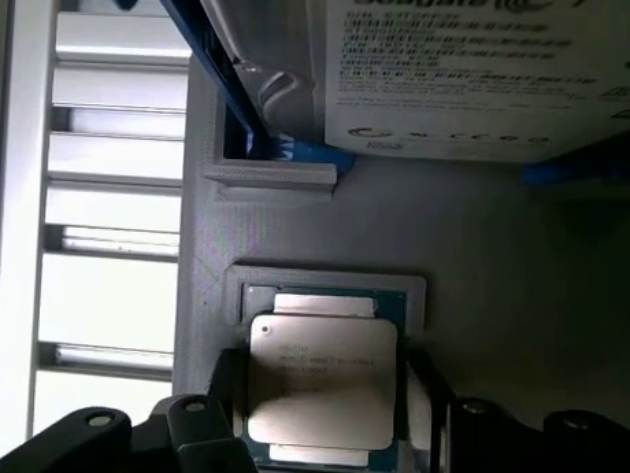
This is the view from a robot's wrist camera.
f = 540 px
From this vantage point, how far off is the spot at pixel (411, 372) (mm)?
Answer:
136 mm
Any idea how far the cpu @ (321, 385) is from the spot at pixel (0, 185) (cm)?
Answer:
12.6 cm
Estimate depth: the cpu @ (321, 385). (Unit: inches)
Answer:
5.9 in
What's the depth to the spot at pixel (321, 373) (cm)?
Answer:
15.1 cm
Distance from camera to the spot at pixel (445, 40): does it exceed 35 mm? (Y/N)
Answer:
Y
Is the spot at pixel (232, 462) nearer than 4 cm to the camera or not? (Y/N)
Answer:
N
